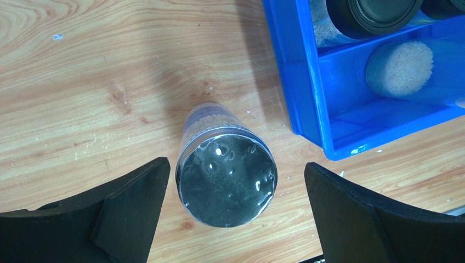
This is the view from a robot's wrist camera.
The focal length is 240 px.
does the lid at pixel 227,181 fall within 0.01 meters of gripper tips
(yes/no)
No.
